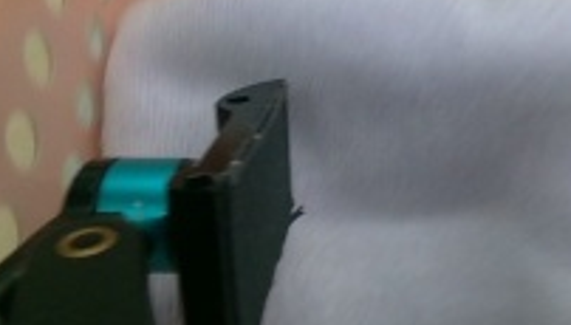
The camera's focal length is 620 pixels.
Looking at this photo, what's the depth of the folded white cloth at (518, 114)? 14.5 cm
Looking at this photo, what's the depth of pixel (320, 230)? 15.9 cm
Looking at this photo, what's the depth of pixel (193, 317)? 7.8 cm
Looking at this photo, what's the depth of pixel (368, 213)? 15.9 cm
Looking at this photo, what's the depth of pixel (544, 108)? 14.4 cm
